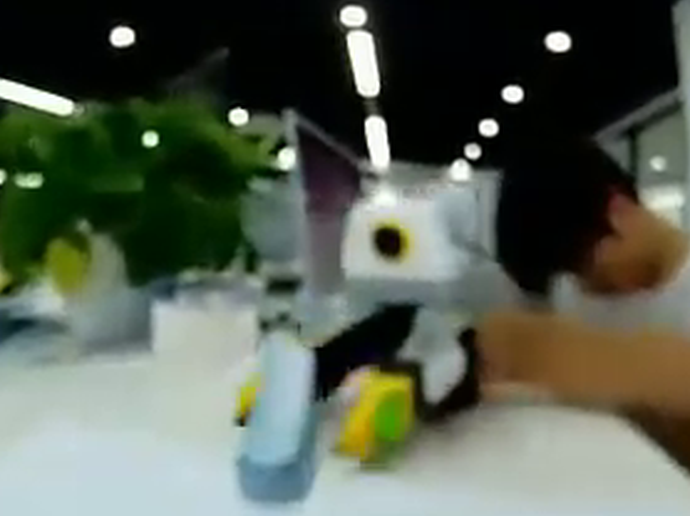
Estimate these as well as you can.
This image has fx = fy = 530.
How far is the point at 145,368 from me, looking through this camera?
Approximately 39.7 cm
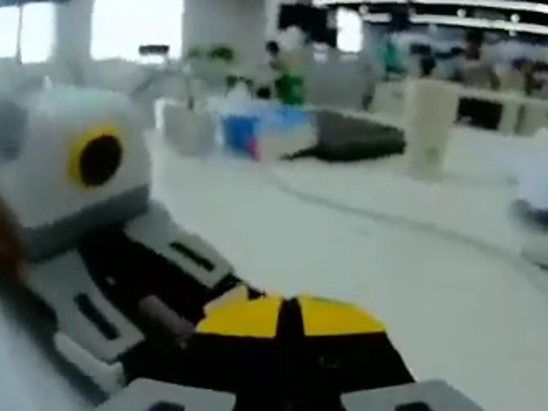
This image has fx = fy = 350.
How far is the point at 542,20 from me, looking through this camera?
Approximately 365.5 cm
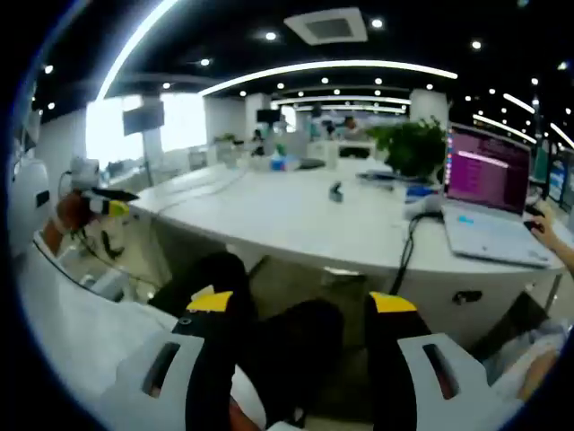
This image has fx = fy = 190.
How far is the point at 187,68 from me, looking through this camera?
Approximately 289.1 cm
